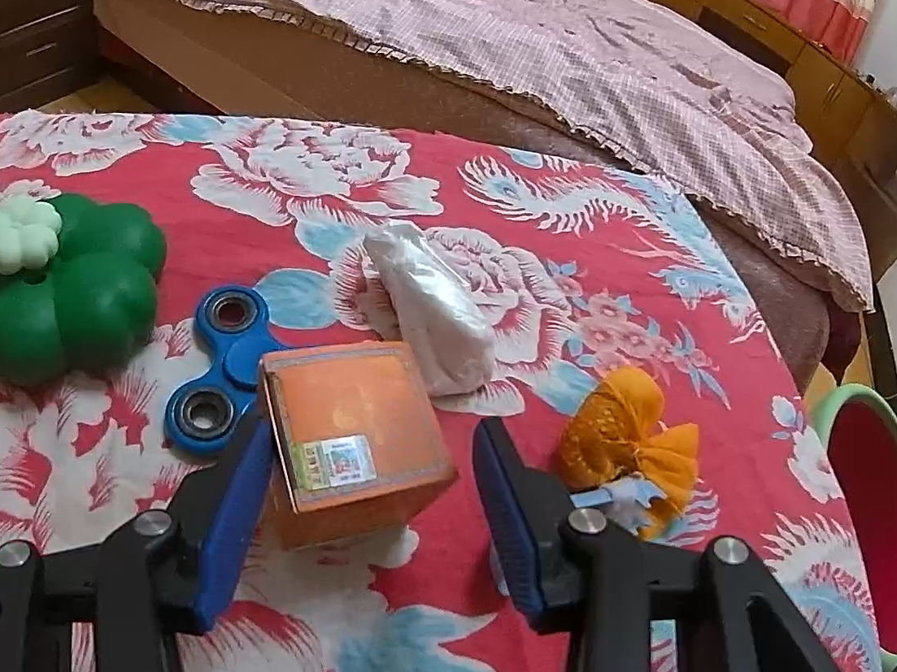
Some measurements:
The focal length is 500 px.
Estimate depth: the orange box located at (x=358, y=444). 11.8 cm
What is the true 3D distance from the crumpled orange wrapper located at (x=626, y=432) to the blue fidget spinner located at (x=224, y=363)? 15.2 cm
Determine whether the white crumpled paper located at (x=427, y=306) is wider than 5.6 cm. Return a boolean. false
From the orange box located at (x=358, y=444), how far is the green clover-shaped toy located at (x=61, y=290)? 12.4 cm
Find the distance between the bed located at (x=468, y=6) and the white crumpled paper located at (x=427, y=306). 75.2 cm
